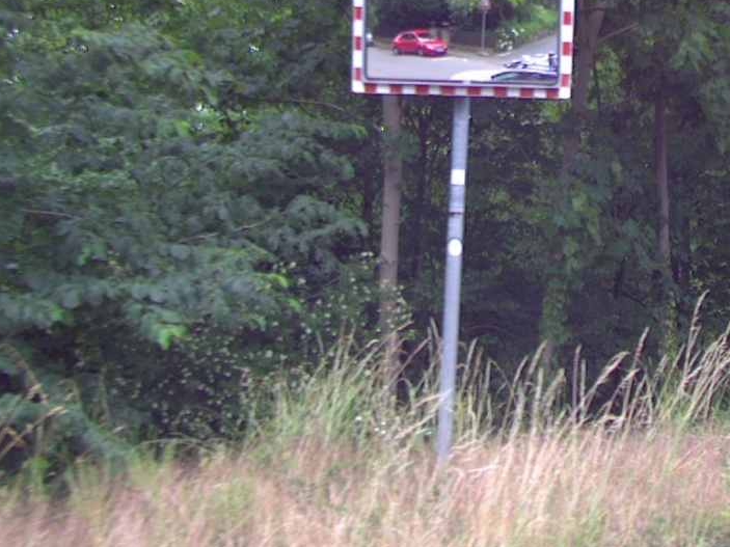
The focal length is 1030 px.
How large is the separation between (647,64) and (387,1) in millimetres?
4466

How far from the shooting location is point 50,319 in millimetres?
5686

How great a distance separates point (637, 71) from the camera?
900cm

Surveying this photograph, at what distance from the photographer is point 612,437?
17.5m

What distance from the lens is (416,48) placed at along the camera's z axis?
5187 millimetres

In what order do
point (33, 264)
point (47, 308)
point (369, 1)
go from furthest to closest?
point (33, 264) > point (47, 308) > point (369, 1)

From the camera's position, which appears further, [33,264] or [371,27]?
[33,264]

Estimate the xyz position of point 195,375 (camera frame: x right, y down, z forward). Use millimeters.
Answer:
(-1323, 783, 8553)

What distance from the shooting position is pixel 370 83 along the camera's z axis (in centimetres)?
531

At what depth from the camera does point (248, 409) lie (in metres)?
8.61

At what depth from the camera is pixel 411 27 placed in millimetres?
5292

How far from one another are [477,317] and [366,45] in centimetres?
650

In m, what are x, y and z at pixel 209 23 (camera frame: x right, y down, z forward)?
(-1.69, -2.69, 11.75)

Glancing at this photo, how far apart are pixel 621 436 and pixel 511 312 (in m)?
6.38

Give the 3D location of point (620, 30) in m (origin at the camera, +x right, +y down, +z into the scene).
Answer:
(2.27, -2.08, 8.91)

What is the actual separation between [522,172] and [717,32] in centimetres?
406

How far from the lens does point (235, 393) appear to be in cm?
862

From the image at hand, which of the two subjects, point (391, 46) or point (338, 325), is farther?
point (338, 325)

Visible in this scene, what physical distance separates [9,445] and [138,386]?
159 inches

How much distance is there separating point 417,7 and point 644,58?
4307 millimetres

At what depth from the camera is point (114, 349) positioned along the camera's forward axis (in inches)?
290

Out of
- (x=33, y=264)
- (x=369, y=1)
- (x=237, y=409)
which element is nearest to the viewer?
(x=369, y=1)

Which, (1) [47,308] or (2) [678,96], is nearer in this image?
(1) [47,308]
